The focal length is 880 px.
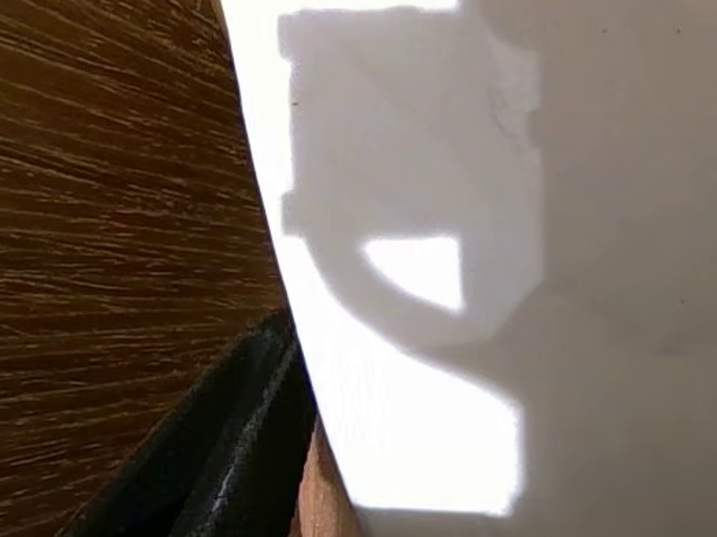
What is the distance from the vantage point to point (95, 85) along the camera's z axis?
0.129 meters

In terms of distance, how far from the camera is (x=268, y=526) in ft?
0.300

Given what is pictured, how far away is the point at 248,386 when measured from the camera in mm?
96

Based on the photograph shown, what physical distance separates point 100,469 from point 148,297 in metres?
0.027

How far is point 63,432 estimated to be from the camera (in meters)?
0.133

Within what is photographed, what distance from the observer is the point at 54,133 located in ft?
0.412

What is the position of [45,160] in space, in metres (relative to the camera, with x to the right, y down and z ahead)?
(-0.039, -0.013, 0.126)

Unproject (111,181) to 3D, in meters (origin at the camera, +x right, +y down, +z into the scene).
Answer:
(-0.033, -0.012, 0.135)

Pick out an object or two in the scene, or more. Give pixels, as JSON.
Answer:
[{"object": "white tissue pack", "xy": [647, 112]}]

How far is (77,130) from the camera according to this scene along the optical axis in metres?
0.129

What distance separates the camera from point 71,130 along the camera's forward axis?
128 millimetres

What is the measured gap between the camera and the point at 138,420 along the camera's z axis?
0.479ft
